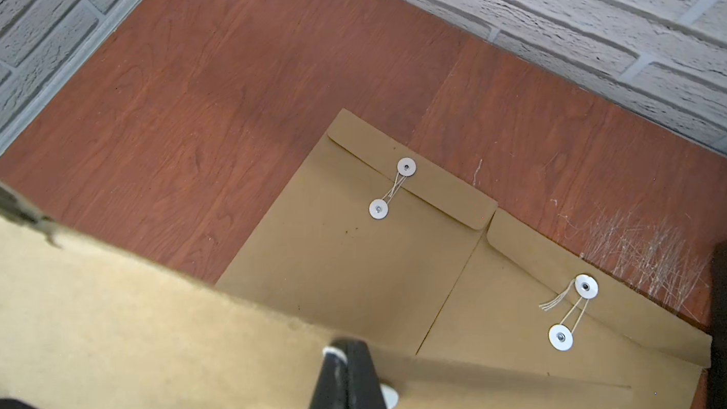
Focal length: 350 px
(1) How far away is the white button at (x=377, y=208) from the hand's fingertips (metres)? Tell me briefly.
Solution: I estimate 0.346 m.
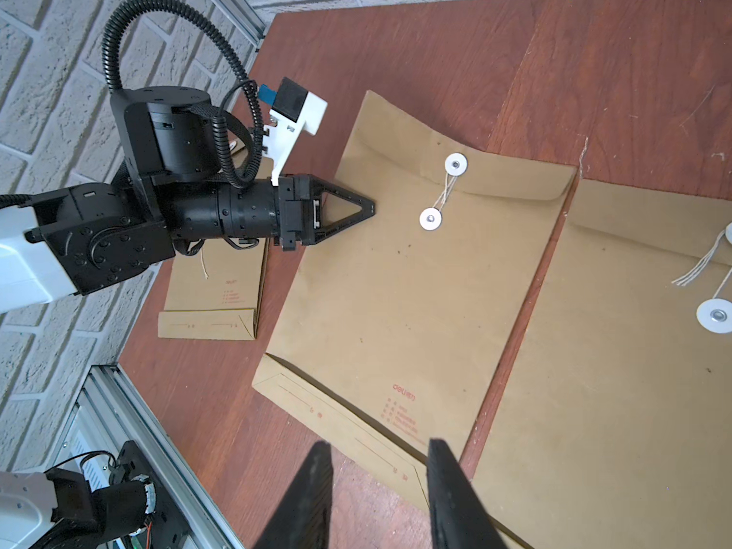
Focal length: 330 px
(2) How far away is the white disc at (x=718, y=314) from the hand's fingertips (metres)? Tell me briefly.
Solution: I estimate 0.286 m.
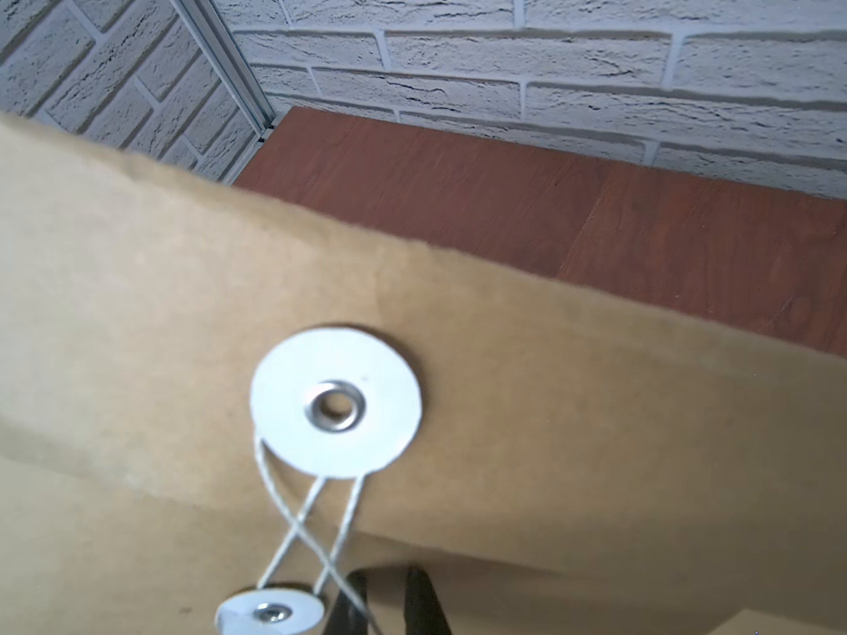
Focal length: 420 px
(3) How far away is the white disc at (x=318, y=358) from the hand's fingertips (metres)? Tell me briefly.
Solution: I estimate 0.064 m.
